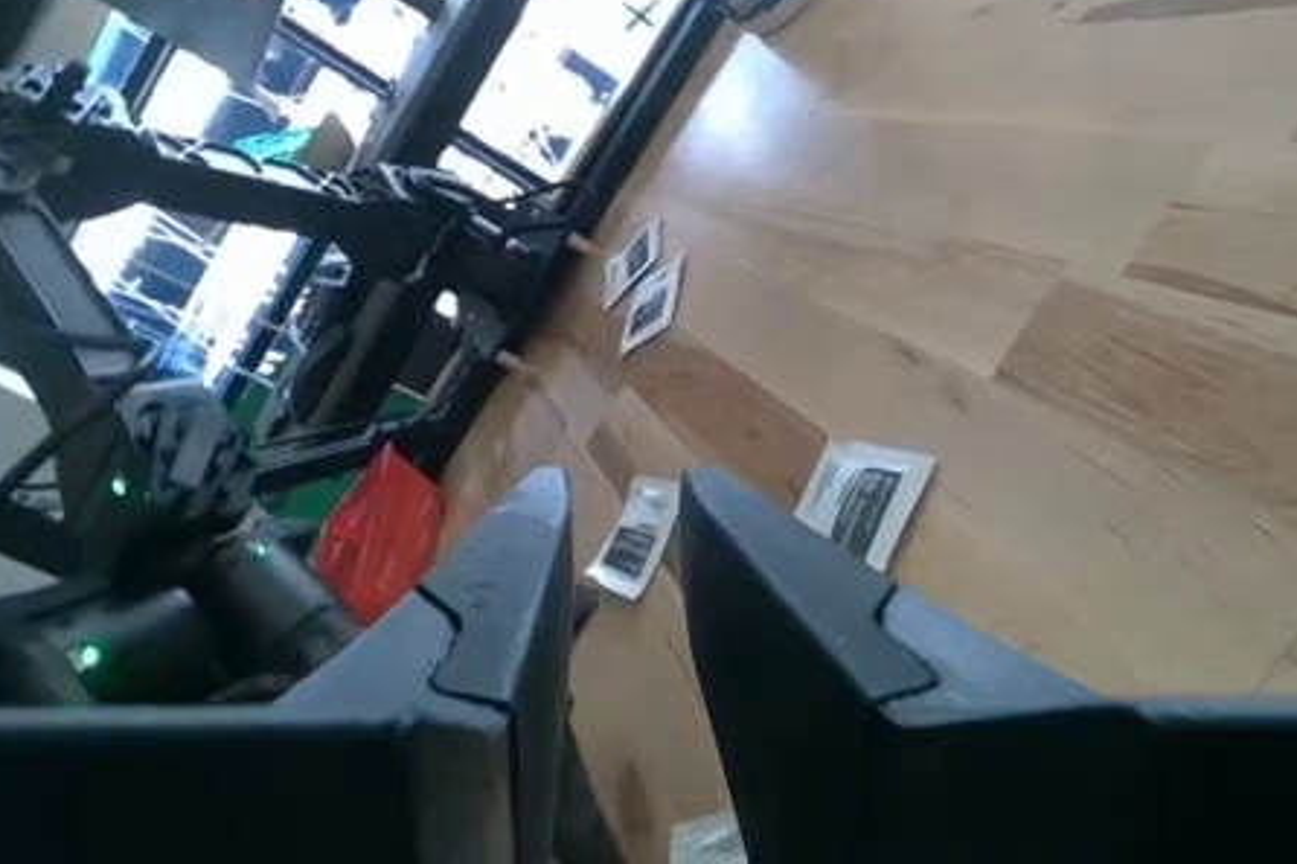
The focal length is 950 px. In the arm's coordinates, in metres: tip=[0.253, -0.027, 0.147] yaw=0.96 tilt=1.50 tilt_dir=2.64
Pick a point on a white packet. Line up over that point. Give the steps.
White packet: at (623, 571)
Going straight down, the gripper lands: right of the image
Offset right in the image ≈ -0.176 m
Offset up in the image ≈ 0.244 m
Image right, in the arm's axes = (cos(yaw), sin(yaw)) = (cos(0.96), sin(0.96)) = (0.574, 0.819)
Image up, in the arm's axes = (-sin(yaw), cos(yaw)) = (-0.819, 0.574)
Move = offset right × image right + offset up × image up = -0.176 × (0.574, 0.819) + 0.244 × (-0.819, 0.574) = (-0.301, -0.004) m
Target = tip + move = (0.253, -0.027) + (-0.301, -0.004) = (-0.048, -0.031) m
Distance to move = √((-0.301)² + (-0.004)²) = 0.301 m
Already lined up (within 0.02 m)? 0.301 ≥ 0.02, so no
